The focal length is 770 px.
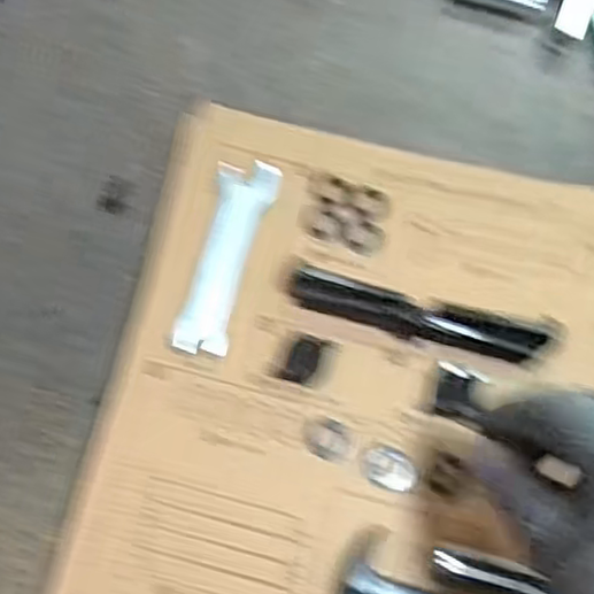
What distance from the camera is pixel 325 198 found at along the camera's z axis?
0.424m

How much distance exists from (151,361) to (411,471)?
13.4 centimetres

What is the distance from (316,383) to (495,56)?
248 millimetres

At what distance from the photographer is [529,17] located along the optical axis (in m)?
0.505

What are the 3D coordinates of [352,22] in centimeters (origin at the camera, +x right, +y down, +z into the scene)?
(3.3, -17.1, 50.2)

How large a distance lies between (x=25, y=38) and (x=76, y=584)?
32.4 cm

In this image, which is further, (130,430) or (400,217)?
(400,217)

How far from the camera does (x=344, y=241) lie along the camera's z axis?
417 mm

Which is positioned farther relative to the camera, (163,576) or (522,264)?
(522,264)

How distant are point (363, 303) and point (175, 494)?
0.437 feet

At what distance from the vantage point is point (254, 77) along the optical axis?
1.563 feet

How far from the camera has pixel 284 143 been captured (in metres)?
0.432

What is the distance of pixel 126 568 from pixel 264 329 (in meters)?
0.132

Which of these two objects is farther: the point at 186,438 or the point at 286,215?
the point at 286,215

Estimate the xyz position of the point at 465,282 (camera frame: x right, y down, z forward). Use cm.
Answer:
(8.5, -0.7, 41.0)

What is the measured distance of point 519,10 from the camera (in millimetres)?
506

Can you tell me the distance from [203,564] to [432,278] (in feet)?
0.603

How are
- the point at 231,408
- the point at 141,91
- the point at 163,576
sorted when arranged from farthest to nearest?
the point at 141,91, the point at 231,408, the point at 163,576

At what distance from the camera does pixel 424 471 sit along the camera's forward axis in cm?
36.3

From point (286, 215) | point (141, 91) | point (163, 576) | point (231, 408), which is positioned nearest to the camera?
point (163, 576)

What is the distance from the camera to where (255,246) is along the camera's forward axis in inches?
15.80

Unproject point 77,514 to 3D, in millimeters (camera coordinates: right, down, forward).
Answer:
(-98, 98, 334)

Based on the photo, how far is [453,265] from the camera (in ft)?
1.362
